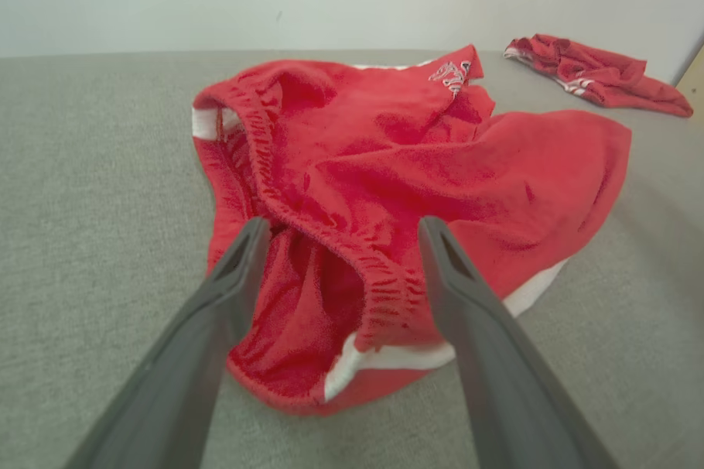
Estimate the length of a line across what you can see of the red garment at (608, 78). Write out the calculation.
True size: about 24.5 cm
Edges: (505, 50), (687, 101)
Size in pixels = sqrt((687 - 505)^2 + (101 - 50)^2) = 189 px
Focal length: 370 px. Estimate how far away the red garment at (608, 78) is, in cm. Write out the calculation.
Depth = focal length * true size / size in pixels = 370 * 24.5 / 189 = 48.0 cm
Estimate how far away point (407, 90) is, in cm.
29.6
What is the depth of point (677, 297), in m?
0.223
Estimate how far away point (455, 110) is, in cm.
29.0
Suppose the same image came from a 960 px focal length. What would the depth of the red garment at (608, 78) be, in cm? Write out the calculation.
Depth = focal length * true size / size in pixels = 960 * 24.5 / 189 = 124.4 cm
